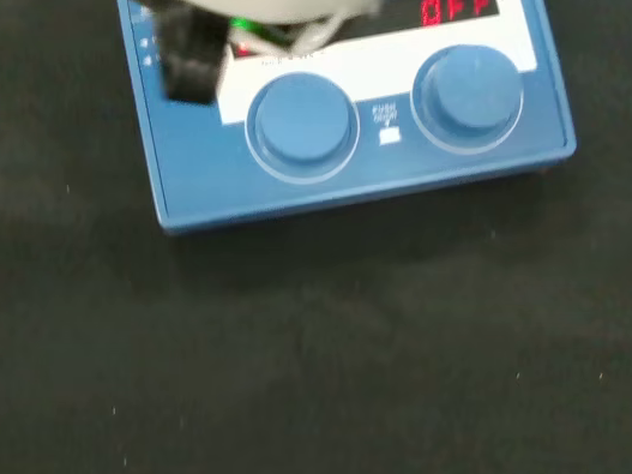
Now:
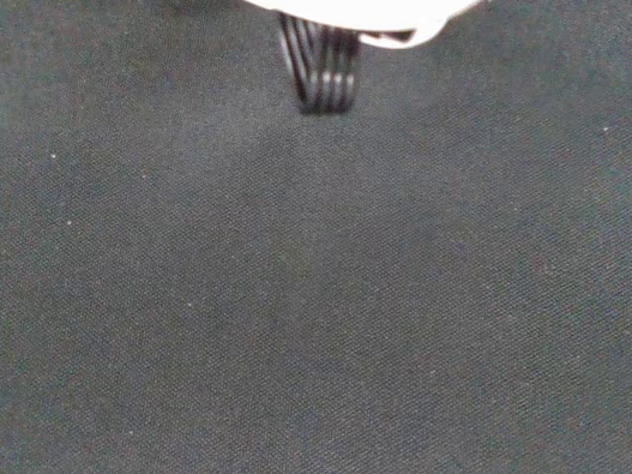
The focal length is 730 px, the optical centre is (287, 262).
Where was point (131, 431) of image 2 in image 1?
out of view
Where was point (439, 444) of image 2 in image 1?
out of view
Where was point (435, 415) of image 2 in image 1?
out of view
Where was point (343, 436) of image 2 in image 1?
out of view
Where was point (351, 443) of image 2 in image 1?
out of view
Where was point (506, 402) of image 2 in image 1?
out of view
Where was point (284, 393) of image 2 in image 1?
out of view
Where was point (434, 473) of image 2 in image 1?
out of view
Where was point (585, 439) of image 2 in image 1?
out of view
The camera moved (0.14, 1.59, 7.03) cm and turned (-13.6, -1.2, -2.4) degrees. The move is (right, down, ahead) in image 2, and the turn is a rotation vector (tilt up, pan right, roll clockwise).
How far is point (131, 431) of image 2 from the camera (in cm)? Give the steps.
Match in image 1: out of view, so can't triangulate
Depth ≈ 17.4 cm
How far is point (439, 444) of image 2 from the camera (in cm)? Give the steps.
Match in image 1: out of view, so can't triangulate
Depth ≈ 17.5 cm
